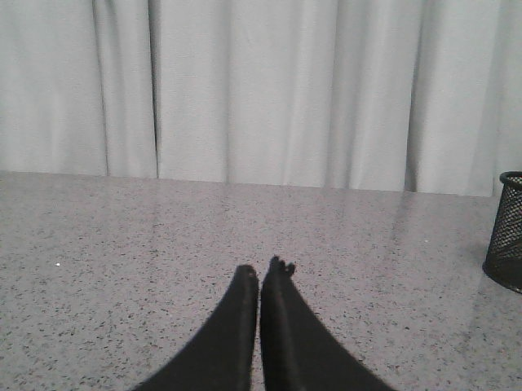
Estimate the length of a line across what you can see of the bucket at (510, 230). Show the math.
True span ≈ 10.5 cm
Edge pixels: (502, 173), (502, 286)
Span in pixels = 286 - 173 = 113 px
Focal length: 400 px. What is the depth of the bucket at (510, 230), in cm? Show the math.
Depth = focal length * true span / span in pixels = 400 * 10.5 / 113 = 37.2 cm
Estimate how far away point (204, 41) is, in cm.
56.9
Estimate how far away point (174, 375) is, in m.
0.06
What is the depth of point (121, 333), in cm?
27.5
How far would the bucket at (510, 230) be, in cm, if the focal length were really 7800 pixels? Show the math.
Depth = focal length * true span / span in pixels = 7800 * 10.5 / 113 = 724.8 cm
